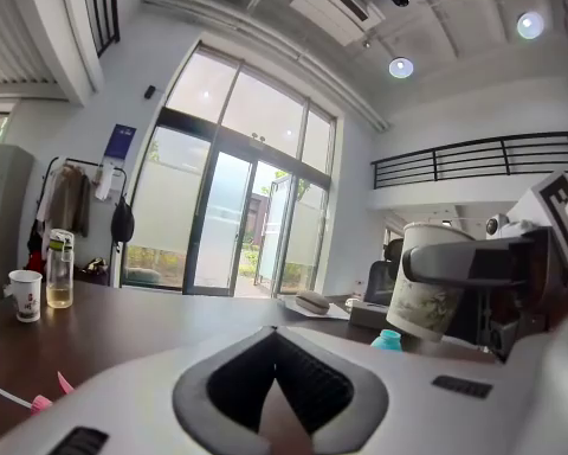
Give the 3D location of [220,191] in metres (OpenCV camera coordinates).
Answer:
(-0.967, -0.565, 2.624)

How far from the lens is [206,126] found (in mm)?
2431

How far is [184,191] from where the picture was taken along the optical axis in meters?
2.332

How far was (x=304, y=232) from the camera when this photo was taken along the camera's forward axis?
3503mm

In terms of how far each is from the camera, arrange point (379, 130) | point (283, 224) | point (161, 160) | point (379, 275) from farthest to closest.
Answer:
point (379, 130) > point (283, 224) > point (161, 160) > point (379, 275)

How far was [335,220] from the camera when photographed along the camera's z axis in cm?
354.9

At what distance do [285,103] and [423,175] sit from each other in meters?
3.242

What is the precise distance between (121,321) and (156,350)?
136mm

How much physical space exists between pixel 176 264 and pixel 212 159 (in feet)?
5.461

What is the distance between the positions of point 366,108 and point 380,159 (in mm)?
1289

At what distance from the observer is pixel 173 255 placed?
226.1cm

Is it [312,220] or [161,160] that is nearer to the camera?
[161,160]

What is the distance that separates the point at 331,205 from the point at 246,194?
1788 millimetres

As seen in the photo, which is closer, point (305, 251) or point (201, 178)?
point (201, 178)

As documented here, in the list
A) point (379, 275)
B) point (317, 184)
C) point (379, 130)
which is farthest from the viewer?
point (379, 130)

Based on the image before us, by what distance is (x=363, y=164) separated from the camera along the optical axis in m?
4.095

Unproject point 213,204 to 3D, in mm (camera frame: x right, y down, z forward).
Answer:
(-1058, -357, 2567)

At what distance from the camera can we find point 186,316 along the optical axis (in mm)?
402

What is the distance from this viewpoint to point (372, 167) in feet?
14.034

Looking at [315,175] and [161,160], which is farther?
[315,175]

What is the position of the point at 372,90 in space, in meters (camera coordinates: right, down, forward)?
(2.436, -3.721, 4.007)

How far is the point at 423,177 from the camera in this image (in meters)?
3.305

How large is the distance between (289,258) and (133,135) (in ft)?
10.180
